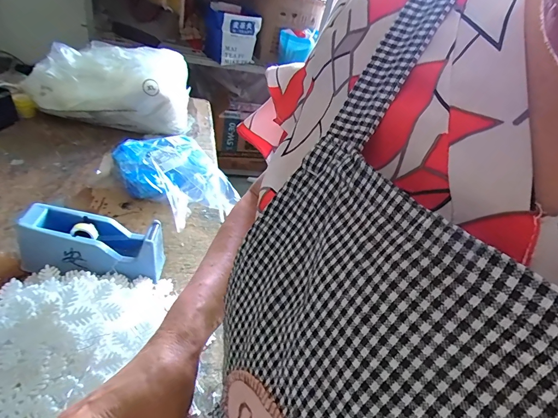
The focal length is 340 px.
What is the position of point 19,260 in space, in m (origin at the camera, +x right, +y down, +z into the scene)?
(-0.415, 0.083, 0.546)

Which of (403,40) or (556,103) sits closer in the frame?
(556,103)

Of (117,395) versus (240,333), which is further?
(117,395)

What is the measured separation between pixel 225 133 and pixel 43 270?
159.4 cm

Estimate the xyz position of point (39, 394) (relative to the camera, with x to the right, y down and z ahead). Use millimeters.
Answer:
(-278, 216, 395)

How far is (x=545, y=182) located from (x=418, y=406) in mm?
81

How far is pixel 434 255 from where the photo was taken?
0.106 m

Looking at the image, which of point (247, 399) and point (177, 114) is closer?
point (247, 399)

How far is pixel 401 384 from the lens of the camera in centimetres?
10.1

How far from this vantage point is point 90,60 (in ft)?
2.949

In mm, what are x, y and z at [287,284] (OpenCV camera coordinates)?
(4, 35, 158)

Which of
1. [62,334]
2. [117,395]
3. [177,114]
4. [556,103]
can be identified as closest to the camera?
[556,103]

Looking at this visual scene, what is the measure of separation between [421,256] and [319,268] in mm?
42

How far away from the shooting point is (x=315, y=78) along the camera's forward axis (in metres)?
0.221

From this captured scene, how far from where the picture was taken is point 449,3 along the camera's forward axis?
0.160 meters

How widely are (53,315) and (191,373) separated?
0.296 metres

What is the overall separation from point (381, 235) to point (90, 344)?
0.442m

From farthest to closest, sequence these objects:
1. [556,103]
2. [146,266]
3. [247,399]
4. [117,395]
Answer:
[146,266]
[117,395]
[247,399]
[556,103]

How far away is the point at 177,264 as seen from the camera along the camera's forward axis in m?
0.620

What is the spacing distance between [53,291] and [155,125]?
598mm

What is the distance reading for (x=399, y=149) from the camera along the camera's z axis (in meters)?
0.148

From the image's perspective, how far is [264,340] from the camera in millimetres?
156

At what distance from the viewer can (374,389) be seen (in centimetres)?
10.5
